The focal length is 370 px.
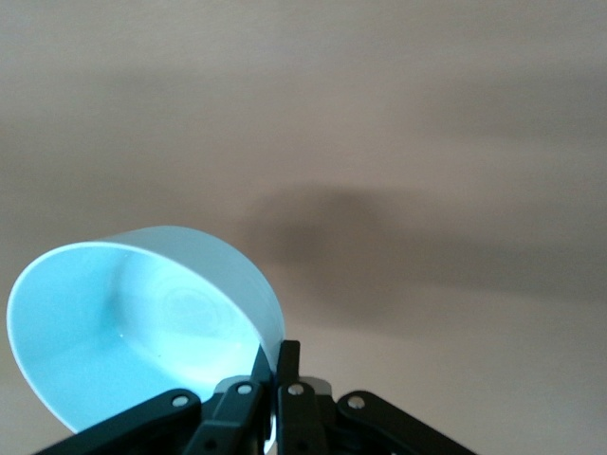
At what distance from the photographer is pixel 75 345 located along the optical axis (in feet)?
0.549

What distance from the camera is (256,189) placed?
0.851ft

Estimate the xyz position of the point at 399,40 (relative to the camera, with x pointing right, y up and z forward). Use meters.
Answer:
(0.051, 0.103, 0.198)

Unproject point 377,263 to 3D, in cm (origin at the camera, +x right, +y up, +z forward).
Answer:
(5.1, -2.5, 26.2)

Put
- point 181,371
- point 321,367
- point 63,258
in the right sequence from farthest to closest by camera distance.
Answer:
point 321,367, point 181,371, point 63,258

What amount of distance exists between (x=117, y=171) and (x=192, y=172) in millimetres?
66

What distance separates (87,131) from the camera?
10.76 inches

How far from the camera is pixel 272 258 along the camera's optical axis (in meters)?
0.282

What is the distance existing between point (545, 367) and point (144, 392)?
0.271 meters

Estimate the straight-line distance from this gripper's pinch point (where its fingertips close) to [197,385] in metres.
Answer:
0.057

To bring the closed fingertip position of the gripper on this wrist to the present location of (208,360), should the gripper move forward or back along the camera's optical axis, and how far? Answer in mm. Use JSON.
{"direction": "forward", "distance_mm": 27}

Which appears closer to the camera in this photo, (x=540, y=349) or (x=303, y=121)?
(x=303, y=121)

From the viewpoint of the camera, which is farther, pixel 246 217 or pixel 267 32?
pixel 246 217

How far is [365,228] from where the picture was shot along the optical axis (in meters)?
0.252

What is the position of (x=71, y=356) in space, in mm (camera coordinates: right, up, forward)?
(-106, -58, 165)

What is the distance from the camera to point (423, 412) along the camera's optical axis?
319mm

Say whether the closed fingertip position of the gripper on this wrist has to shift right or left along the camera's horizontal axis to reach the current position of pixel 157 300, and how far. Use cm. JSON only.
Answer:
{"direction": "left", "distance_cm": 6.3}

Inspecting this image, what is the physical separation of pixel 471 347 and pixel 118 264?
0.249 meters

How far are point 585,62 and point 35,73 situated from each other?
1.134ft

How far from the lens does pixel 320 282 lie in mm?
282

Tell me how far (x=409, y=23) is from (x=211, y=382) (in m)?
0.216

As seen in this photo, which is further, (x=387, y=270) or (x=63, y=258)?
(x=387, y=270)

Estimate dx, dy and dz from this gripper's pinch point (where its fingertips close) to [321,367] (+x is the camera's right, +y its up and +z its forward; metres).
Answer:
(0.024, -0.063, 0.160)

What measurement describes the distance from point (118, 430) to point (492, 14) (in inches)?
9.16

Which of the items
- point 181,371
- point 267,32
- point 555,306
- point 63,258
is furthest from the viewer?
point 555,306

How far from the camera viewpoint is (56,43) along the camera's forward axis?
248mm

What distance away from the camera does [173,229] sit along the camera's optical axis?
0.151 metres
